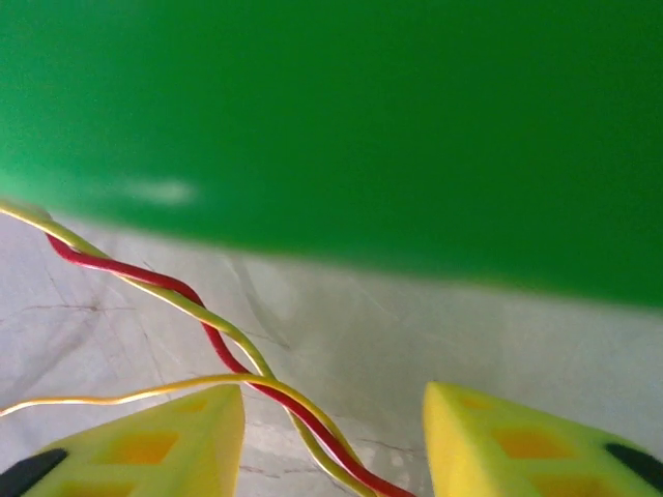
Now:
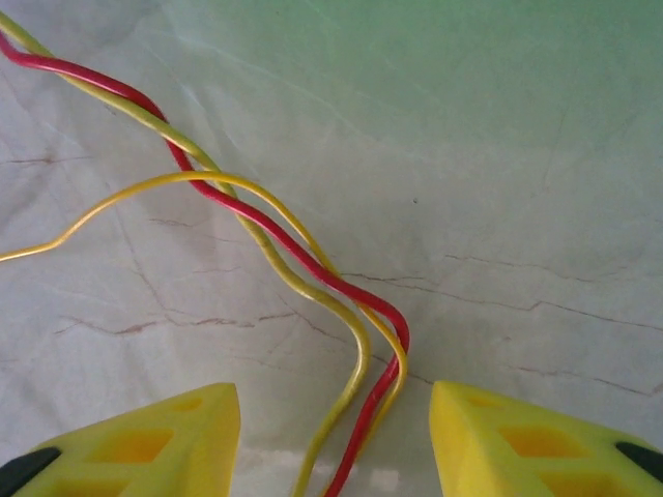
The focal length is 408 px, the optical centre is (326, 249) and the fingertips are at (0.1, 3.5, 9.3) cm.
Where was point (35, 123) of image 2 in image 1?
[82, 273]
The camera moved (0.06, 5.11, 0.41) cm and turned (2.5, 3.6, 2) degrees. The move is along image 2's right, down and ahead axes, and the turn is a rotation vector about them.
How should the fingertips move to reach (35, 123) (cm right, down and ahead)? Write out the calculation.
Match in image 1: (82, 273)
Lens distortion: small
Without the rotation = (82, 273) rotated by (-2.5, -3.6, -2) degrees = (46, 302)
Disparity in y = 302 - 123 = 179 px
Pixels from centre = 302 - 249 = 53 px
Depth = (focal length * move down - pixels from centre * move ahead) / disparity = (408 * 5.11 - 53 * 0.41) / 179 = (2084.88 - 21.73) / 179 = 2063.15 / 179 = 11.5 cm
Right of the camera = (x - centre x) * depth / focal length = (35 - 326) * 11.5 / 408 = -8.2 cm
Down from the camera = (y - centre y) * depth / focal length = (123 - 249) * 11.5 / 408 = -3.6 cm
From the fingertips = (right, down, depth) - fingertips = (-8.2, -3.6, 11.5) - (0.1, 3.5, 9.3) = (-8.3, -7.1, 2.2) cm
Between the fingers? no
